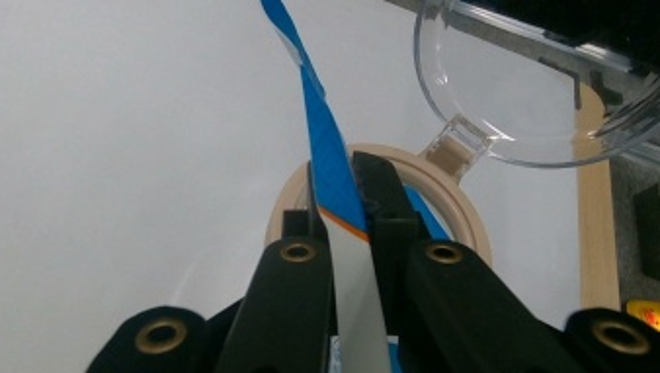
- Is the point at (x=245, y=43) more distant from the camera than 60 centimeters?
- no
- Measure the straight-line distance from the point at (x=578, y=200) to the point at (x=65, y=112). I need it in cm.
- 34.4 centimeters
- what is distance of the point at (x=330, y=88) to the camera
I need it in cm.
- 30.0 centimeters
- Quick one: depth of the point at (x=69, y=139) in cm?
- 23.5 centimeters
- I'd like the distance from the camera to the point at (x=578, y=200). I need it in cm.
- 30.8 centimeters
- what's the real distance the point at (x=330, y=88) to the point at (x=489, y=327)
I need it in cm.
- 25.6 centimeters
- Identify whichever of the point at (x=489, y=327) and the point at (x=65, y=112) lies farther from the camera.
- the point at (x=65, y=112)
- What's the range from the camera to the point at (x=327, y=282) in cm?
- 7.1 centimeters
